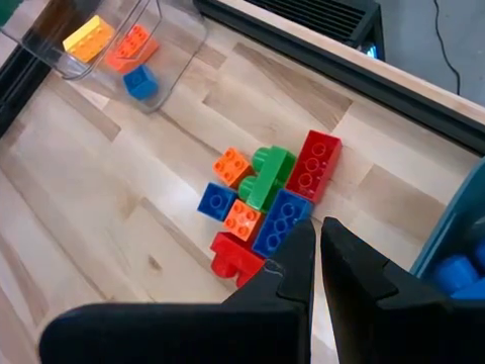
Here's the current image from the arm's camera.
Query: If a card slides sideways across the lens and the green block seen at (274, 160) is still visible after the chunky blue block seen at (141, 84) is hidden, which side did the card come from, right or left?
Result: Left.
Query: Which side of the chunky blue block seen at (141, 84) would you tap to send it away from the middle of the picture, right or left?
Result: Right.
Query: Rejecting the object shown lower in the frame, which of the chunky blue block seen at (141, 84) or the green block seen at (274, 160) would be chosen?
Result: The chunky blue block.
